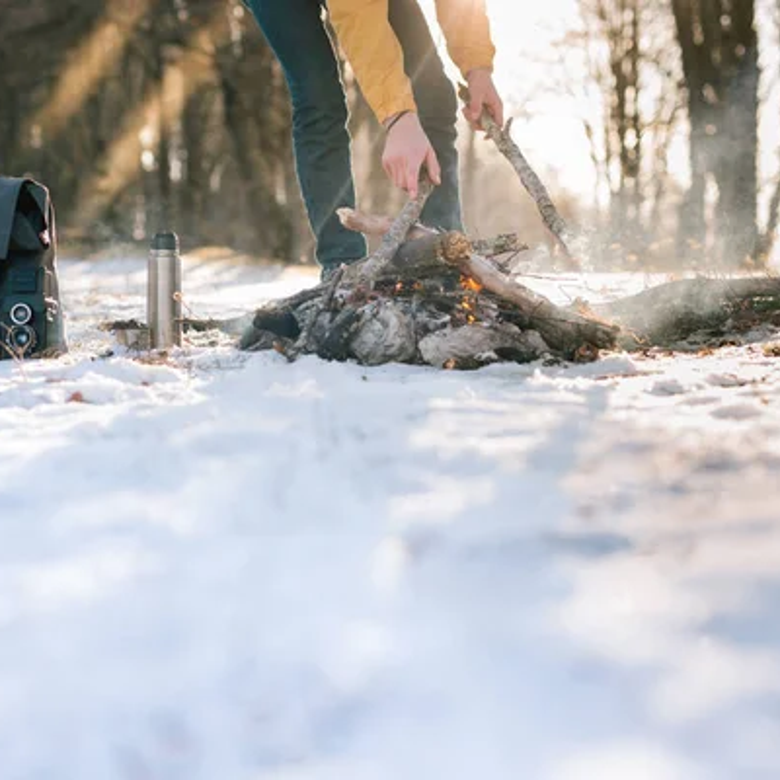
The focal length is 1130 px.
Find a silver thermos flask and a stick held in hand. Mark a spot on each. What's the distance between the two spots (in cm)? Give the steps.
Silver thermos flask: at (164, 291), depth ≈ 249.0 cm
Stick held in hand: at (529, 182), depth ≈ 227.0 cm
Gap in the image plane ≈ 79.5 cm
Depth gap = 249.0 - 227.0 = 22.0 cm
Straight-line distance = sqrt(gap in the image plane^2 + depth gap^2) = sqrt(79.5^2 + 22.0^2) = 82.5 cm
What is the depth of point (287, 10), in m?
2.31
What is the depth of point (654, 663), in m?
1.00
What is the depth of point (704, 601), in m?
1.05
